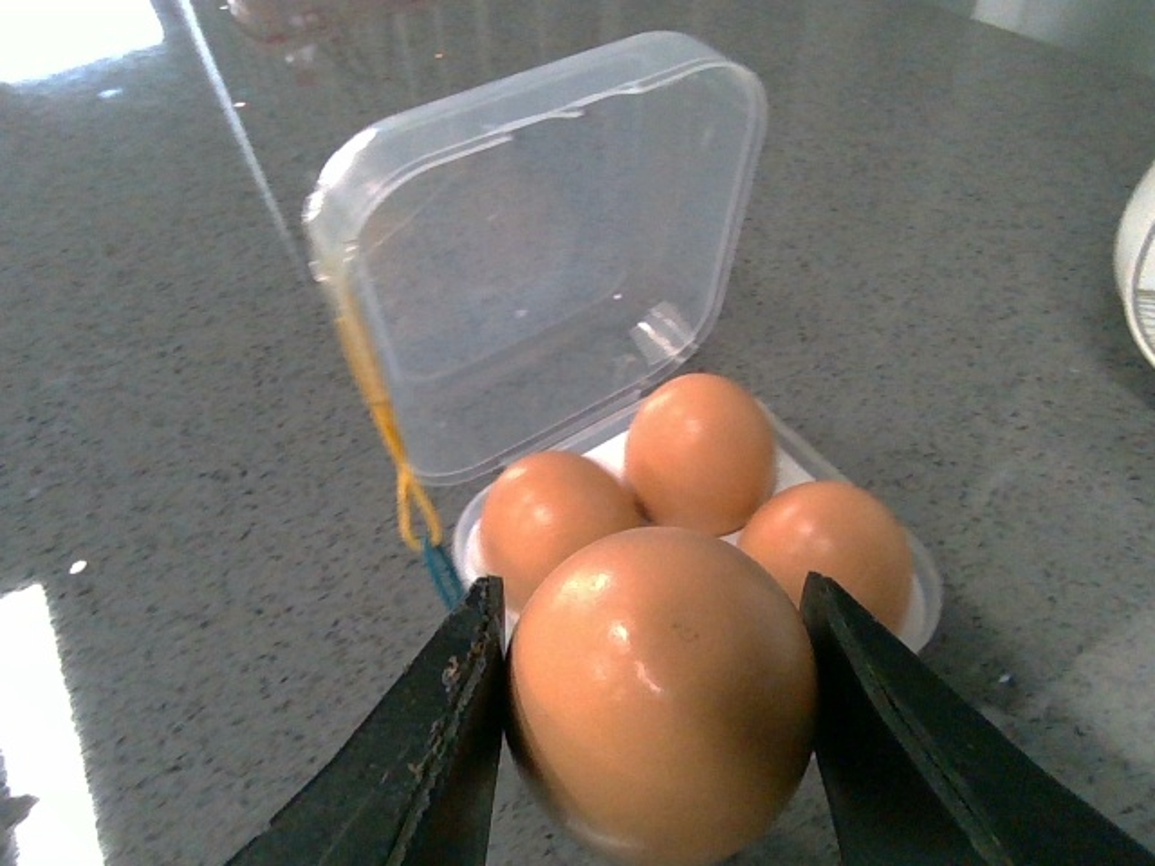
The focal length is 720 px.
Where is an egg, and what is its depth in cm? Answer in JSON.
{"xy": [663, 684], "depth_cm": 7.9}
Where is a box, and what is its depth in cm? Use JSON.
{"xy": [479, 235], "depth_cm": 17.4}
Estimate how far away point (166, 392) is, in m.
0.293
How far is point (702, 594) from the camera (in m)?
0.084
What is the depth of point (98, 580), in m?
0.236
